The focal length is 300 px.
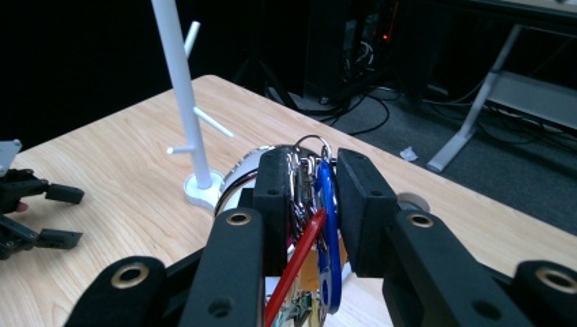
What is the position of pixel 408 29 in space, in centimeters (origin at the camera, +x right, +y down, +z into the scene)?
(66.8, -74.0, 162.5)

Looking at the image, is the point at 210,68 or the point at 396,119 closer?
the point at 210,68

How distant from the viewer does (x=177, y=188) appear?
0.434m

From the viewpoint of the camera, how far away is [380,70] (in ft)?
6.213

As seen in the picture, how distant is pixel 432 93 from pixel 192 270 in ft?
7.077

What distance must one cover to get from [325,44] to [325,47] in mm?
15

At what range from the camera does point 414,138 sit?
1588 millimetres

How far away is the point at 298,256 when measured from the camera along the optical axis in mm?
80

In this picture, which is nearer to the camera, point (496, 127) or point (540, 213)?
point (540, 213)

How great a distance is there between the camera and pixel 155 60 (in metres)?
1.147

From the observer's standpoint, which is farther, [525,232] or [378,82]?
[378,82]

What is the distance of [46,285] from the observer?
32.7 cm

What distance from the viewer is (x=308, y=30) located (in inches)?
60.66

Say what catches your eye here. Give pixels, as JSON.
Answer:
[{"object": "key ring", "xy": [308, 179]}]

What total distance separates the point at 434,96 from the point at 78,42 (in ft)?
6.209

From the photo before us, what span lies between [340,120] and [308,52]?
421 mm

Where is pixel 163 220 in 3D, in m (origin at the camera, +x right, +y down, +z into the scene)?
(-0.165, 0.075, 0.392)

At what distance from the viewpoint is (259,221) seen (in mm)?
70
